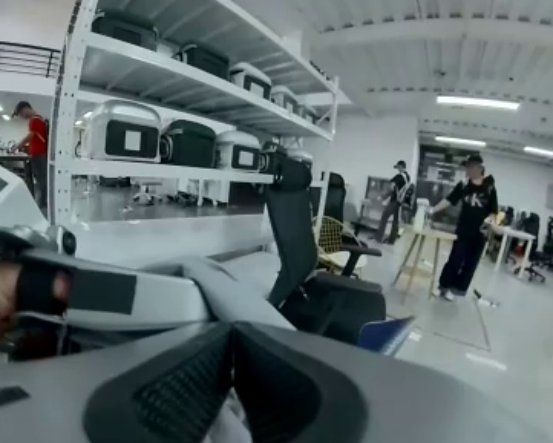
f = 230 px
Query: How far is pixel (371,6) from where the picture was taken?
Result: About 1.800 m.
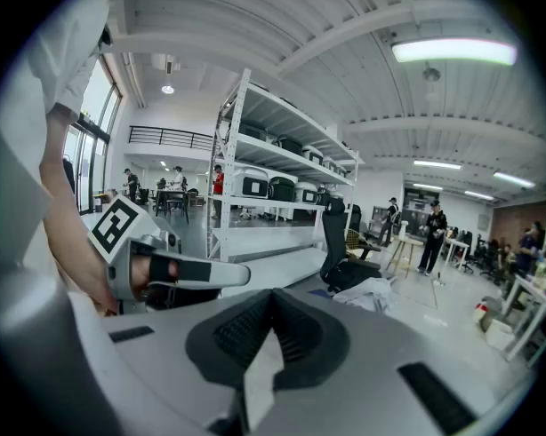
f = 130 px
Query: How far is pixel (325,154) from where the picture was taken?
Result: About 1.936 m.
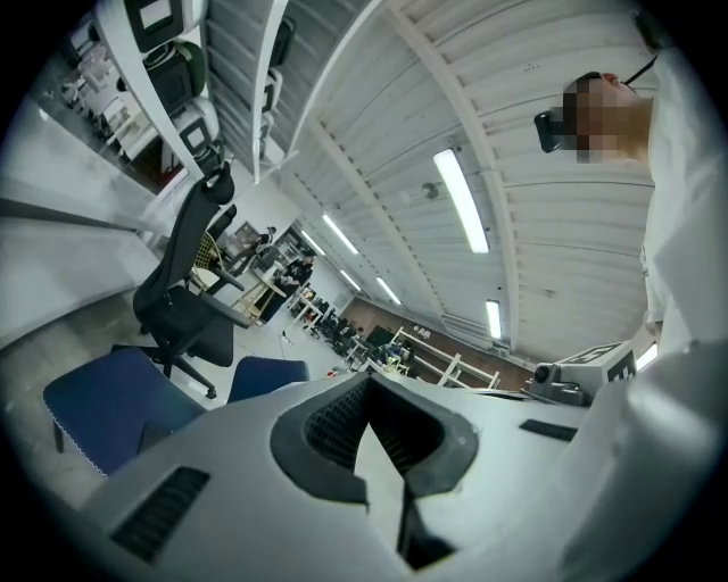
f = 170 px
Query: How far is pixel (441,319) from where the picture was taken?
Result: About 4.344 m.
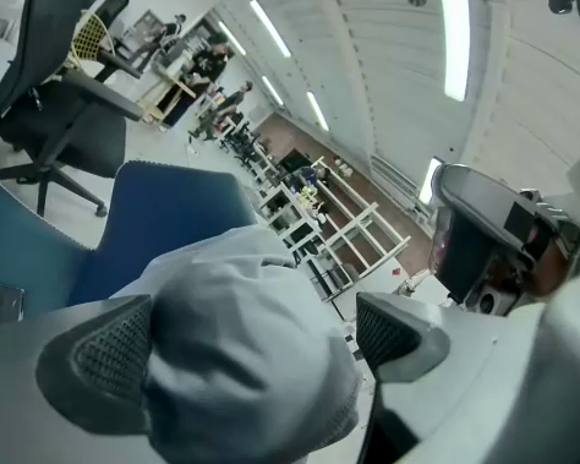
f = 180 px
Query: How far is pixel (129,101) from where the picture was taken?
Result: About 0.307 m.
